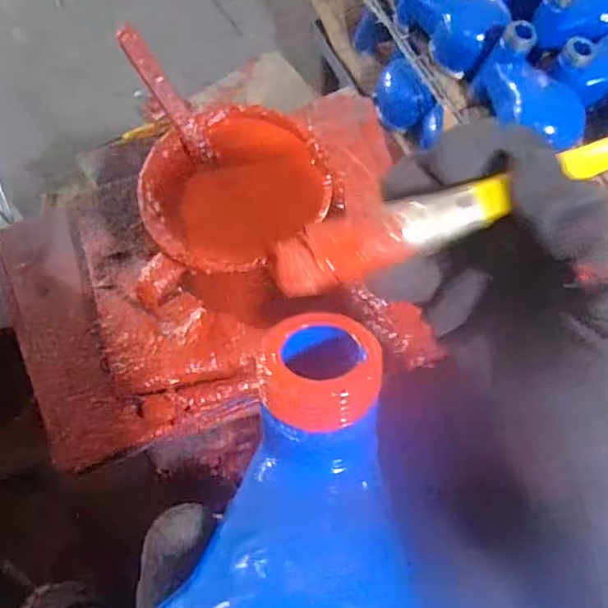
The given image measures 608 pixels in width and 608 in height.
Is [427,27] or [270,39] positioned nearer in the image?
[427,27]

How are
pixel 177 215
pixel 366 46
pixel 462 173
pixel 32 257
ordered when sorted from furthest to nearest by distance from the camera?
pixel 366 46 → pixel 32 257 → pixel 177 215 → pixel 462 173

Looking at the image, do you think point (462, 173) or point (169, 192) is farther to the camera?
point (169, 192)

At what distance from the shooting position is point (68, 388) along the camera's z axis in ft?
1.554

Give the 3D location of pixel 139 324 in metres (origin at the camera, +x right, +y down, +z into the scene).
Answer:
(-0.129, 0.016, 0.455)

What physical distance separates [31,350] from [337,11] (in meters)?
0.605

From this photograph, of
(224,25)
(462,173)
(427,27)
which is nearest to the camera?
(462,173)

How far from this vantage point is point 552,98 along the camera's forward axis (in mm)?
600

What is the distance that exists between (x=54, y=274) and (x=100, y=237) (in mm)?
51

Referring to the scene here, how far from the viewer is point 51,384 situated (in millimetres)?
477

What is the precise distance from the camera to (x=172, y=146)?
0.418 metres

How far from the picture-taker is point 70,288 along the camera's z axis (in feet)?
1.619

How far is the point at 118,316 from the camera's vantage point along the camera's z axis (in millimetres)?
457

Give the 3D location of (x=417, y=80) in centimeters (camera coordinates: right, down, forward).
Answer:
(13.7, -26.9, 69.8)

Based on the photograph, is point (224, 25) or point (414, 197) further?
point (224, 25)

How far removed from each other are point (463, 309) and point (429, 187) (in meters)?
0.061

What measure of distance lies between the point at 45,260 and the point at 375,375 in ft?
1.423

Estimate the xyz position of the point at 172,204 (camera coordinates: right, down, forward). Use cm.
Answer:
(-9.2, -7.0, 40.7)

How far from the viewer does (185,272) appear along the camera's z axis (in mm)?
389

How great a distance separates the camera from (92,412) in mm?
467

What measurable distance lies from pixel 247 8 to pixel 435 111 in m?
0.478

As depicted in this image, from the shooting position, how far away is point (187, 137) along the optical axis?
417 mm

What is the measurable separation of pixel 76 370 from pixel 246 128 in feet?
0.785
